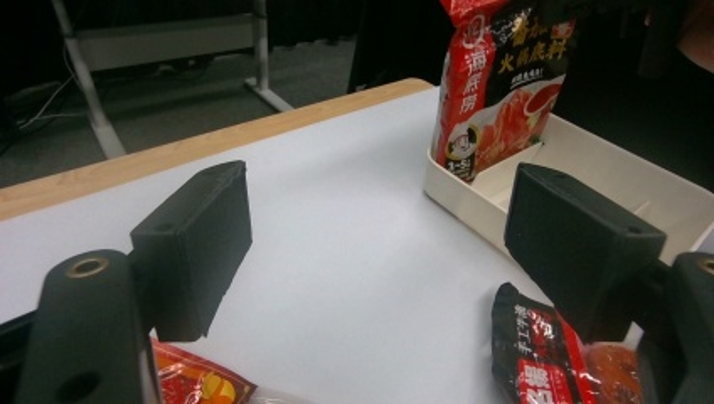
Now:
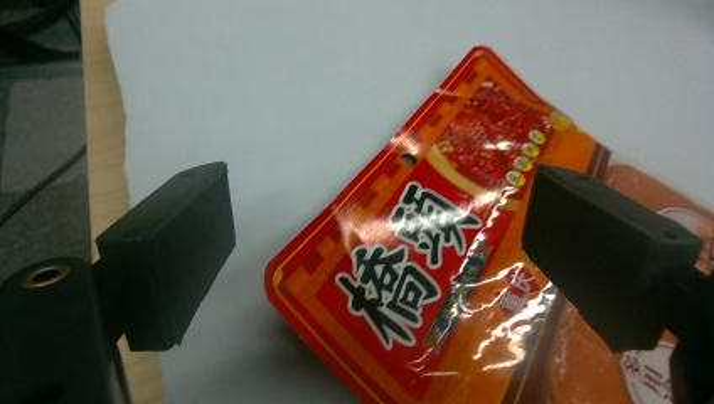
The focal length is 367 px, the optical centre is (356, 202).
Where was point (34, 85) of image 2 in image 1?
out of view
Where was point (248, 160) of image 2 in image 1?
out of view
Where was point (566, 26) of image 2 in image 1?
[266, 239]
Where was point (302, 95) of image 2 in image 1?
out of view
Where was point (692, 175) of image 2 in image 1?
[347, 376]
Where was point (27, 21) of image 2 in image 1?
out of view
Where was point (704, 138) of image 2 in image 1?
[369, 323]
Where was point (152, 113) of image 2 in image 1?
out of view
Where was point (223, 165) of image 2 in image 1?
on the gripper
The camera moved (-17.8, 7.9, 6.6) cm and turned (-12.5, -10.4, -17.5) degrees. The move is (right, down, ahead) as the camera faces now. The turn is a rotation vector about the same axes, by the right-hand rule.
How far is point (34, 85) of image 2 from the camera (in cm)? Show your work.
In image 1: out of view, so can't triangulate
Depth by eye: about 101.7 cm
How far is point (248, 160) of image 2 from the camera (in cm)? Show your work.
In image 1: out of view, so can't triangulate
Depth by eye: about 14.9 cm
